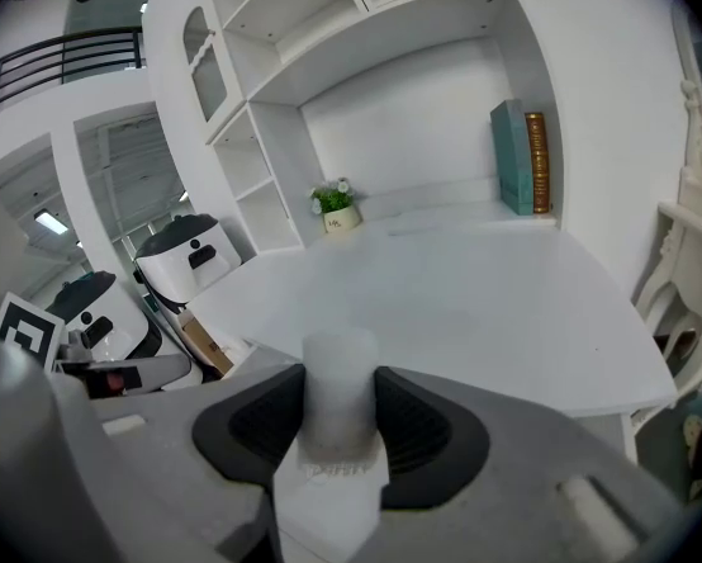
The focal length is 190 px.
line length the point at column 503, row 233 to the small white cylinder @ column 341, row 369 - 16.3in
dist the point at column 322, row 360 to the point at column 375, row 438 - 2.4in
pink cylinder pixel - no pink cylinder in view
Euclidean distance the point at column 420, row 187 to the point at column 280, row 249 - 21.1in
